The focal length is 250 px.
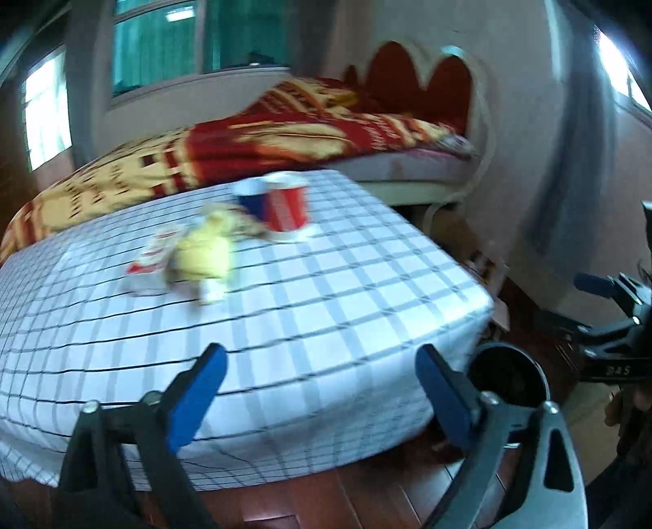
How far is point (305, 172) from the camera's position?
568 millimetres

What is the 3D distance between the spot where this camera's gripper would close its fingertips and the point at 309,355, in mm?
71

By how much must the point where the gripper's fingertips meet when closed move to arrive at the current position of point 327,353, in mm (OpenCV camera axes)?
(8, 27, 67)

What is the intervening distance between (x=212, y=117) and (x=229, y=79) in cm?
34.8

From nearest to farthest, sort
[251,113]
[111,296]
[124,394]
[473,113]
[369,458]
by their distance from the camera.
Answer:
[124,394], [111,296], [369,458], [473,113], [251,113]

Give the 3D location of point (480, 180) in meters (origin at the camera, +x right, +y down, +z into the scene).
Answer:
(0.716, -0.431, 0.875)

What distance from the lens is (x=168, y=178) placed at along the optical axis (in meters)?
0.51

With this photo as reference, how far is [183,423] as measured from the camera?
6.6 centimetres

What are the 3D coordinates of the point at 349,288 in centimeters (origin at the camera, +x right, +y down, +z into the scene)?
(3.1, 1.1, 25.6)

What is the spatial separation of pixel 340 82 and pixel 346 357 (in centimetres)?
174.6

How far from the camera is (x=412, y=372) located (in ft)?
0.70

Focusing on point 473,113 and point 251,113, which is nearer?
point 473,113

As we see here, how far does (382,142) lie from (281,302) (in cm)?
65.7

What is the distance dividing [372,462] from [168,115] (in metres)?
2.32

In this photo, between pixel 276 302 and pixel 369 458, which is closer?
pixel 276 302

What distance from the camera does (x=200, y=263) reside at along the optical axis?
217 millimetres

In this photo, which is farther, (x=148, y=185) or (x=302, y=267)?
(x=148, y=185)

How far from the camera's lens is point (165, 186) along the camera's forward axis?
1.673 feet

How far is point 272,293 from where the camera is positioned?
0.824ft

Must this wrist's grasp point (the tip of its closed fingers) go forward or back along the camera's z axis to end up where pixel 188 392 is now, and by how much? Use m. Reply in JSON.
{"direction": "back", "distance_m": 0.057}

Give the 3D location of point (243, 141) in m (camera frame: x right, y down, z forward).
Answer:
(-0.199, -0.357, 0.563)

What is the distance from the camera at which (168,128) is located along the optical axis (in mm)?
1431

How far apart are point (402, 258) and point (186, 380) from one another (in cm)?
27.3

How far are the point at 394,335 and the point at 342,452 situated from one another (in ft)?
0.90

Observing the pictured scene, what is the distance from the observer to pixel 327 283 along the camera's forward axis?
261 mm

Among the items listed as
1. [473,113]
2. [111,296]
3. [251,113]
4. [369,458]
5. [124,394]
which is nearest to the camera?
[124,394]

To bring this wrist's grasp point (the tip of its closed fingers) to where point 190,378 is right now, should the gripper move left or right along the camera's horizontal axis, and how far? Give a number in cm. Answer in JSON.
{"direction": "left", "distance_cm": 4.9}
